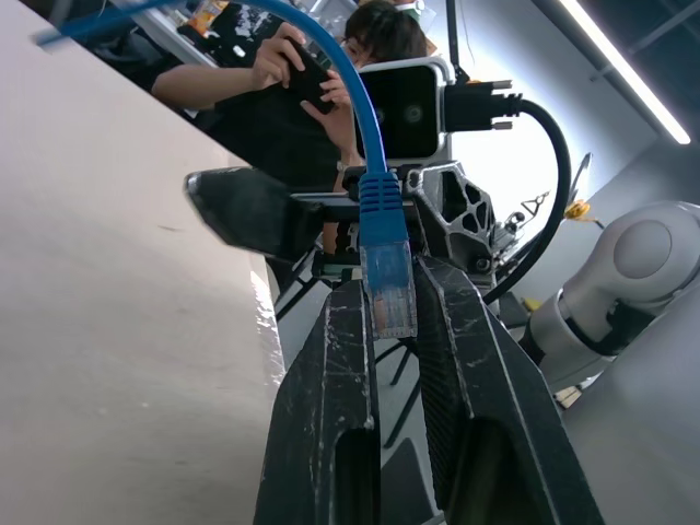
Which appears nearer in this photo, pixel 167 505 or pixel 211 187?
pixel 211 187

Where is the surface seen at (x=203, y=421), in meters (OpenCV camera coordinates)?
(-0.082, 0.088, 0.240)

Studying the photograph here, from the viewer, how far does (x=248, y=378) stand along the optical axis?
0.29m

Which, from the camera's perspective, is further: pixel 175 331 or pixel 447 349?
pixel 175 331

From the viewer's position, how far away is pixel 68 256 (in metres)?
0.26

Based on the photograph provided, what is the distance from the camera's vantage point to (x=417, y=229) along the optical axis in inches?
6.42

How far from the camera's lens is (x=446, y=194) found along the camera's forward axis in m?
0.18

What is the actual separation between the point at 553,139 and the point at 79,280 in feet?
0.86

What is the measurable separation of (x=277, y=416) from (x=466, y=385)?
0.093 ft

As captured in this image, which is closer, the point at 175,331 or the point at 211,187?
the point at 211,187

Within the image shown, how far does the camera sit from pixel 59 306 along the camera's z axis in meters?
0.23

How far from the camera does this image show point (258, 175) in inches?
6.03

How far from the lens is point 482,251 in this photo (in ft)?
0.57

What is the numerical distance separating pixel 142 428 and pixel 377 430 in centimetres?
19.3

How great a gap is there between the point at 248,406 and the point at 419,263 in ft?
0.69

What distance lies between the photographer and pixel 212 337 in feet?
0.98

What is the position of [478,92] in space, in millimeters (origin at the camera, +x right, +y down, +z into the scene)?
(55, -74, 185)

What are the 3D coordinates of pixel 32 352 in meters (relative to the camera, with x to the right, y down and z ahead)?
(-0.148, 0.041, 0.198)

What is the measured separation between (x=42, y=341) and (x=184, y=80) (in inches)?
32.55

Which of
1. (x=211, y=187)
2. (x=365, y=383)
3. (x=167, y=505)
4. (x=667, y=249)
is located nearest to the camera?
(x=365, y=383)

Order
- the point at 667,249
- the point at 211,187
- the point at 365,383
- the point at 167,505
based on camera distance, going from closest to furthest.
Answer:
1. the point at 365,383
2. the point at 211,187
3. the point at 167,505
4. the point at 667,249

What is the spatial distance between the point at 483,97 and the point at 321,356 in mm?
158

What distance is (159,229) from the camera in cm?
34.8
